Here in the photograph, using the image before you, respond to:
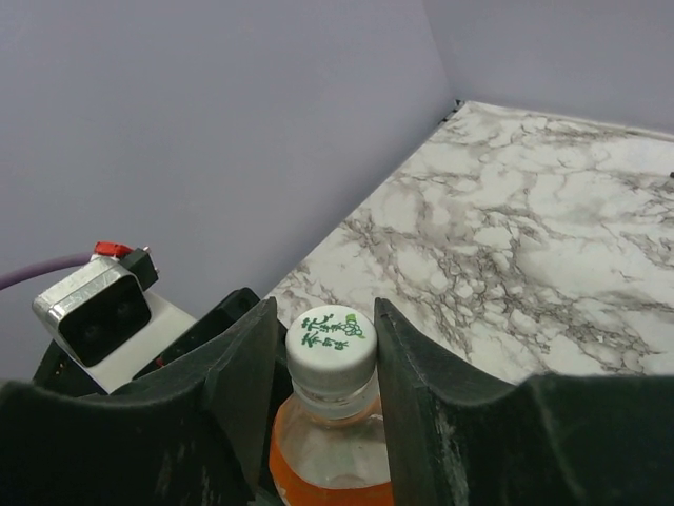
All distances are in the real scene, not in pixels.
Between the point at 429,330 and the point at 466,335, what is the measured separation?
0.168 ft

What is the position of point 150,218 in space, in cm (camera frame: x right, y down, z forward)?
(-29.1, -5.7, 62.8)

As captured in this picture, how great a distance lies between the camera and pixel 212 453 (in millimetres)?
78

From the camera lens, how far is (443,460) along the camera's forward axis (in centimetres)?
5.6

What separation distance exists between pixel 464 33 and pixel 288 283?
55.0 centimetres

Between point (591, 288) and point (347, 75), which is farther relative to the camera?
point (347, 75)

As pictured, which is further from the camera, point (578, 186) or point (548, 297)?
point (578, 186)

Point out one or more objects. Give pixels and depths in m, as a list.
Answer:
- whitish cap (332,339): 0.131 m

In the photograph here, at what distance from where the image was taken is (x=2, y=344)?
58.3 centimetres

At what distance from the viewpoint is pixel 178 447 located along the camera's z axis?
0.062m

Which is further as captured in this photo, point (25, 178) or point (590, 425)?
point (25, 178)

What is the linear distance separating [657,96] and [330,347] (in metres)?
0.661

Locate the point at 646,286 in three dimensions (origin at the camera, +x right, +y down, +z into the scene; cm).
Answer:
(35.5, 3.5, 47.3)

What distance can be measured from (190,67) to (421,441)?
0.632 metres

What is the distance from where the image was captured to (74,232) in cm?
57.6

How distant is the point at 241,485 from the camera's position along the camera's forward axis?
99 mm

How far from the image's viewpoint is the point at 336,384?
12.6 cm

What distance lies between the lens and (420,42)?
0.777 m
